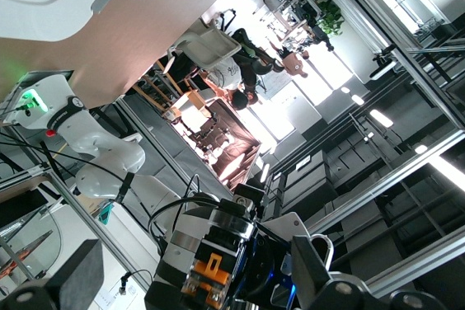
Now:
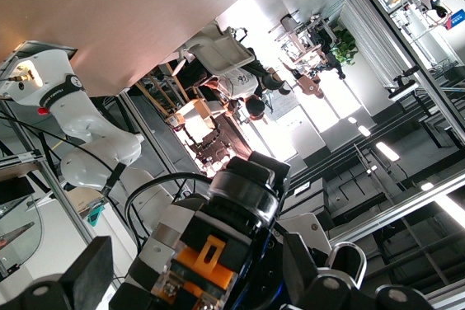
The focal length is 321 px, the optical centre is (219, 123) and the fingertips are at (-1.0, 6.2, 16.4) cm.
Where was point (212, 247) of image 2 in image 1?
[214, 260]
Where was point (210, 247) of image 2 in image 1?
[213, 260]
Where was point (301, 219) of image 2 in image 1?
[285, 218]
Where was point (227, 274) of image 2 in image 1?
[225, 274]
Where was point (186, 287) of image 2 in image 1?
[201, 285]
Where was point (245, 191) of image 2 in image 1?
[230, 222]
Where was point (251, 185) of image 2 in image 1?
[233, 218]
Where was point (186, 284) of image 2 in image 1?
[201, 284]
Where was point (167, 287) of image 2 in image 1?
[190, 287]
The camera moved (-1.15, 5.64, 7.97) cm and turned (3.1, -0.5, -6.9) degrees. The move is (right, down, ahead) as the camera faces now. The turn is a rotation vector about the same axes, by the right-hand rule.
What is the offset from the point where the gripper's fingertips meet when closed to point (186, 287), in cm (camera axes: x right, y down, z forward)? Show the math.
In image 1: (201, 285)
Lens distortion: small, but there's too little parallax to triangulate reliably
Depth: about 14.5 cm
Right of the camera = (x - centre x) * depth / focal length = (186 - 219) * 14.5 / 321 = -1.5 cm
Down from the camera = (y - centre y) * depth / focal length = (287 - 123) * 14.5 / 321 = 7.4 cm
Offset = (right, down, depth) - fingertips = (-1.5, 7.4, 14.5) - (-1.0, 6.2, 16.4) = (-0.5, 1.2, -1.9) cm
Would closing now pinch that exact spot? maybe
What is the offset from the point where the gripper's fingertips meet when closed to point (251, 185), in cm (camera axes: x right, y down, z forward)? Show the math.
In image 1: (233, 218)
Lens distortion: small
Corrected for the turn = (233, 218) rotated by (-3.1, 0.5, 6.9) degrees = (223, 238)
Shift in y = 238 - 185 = 53 px
Pixels from centre = 238 - 123 = 115 px
Depth = (focal length * move down - pixels from centre * move ahead) / shift = (321 * 5.64 - 115 * 7.97) / 53 = (1810.44 - 916.55) / 53 = 893.89 / 53 = 16.9 cm
Right of the camera = (x - centre x) * depth / focal length = (251 - 219) * 16.9 / 321 = 1.7 cm
Down from the camera = (y - centre y) * depth / focal length = (185 - 123) * 16.9 / 321 = 3.3 cm
Offset = (right, down, depth) - fingertips = (1.7, 3.3, 16.9) - (-1.0, 6.2, 16.4) = (2.7, -2.9, 0.5) cm
Would closing now pinch that exact spot? no
